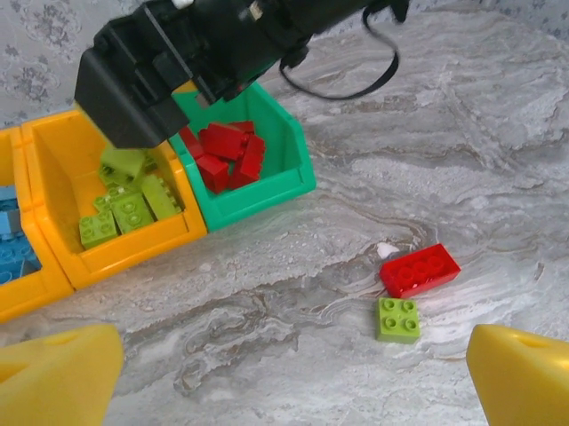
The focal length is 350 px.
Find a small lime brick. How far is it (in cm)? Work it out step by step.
Position in the image: (397, 315)
Endpoints: (398, 299), (398, 342)
Apparent size = 342 - 299 = 43 px
True size: about 3.4 cm
Distance = focal length * true size / apparent size = 350 * 3.4 / 43 = 27.7 cm
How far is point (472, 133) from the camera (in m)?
0.467
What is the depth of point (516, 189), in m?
0.405
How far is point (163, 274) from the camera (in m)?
0.332
